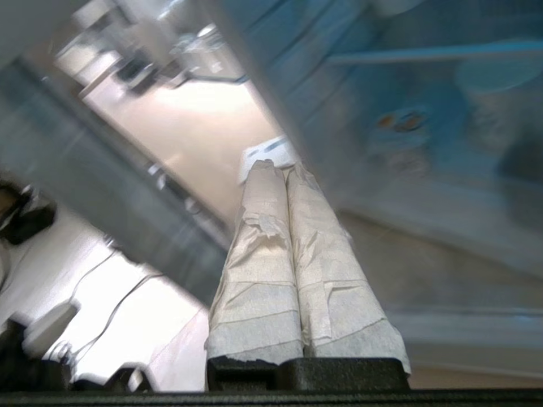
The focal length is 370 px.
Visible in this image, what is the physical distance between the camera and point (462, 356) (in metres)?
0.36

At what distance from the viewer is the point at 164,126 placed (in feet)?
3.74

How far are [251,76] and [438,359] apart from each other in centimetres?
34.2

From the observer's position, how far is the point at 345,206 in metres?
0.51

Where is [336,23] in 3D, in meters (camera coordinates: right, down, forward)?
(0.071, -0.197, 0.410)

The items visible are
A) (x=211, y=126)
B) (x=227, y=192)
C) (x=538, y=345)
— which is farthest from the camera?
(x=211, y=126)

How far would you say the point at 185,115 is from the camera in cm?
109.9

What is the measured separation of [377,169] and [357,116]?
7.2 cm

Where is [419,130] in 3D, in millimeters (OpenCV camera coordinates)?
(164, -81, 421)

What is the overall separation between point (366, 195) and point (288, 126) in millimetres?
135

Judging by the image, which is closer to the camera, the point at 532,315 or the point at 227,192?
the point at 532,315

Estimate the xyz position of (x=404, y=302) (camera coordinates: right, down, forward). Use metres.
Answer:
(0.149, 0.112, 0.421)

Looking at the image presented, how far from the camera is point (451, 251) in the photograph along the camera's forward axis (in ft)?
1.40

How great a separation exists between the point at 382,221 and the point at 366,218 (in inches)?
1.11

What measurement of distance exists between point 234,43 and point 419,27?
0.20 meters

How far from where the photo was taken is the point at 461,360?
36.0 centimetres

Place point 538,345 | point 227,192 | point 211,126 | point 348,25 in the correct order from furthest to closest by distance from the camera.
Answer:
point 211,126
point 227,192
point 348,25
point 538,345

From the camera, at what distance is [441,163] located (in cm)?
43.7

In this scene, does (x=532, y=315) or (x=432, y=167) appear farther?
(x=432, y=167)

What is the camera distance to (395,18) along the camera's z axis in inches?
16.11

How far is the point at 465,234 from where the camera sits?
39.6 cm

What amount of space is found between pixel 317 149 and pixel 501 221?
207 mm

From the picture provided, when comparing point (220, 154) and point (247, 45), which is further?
point (220, 154)
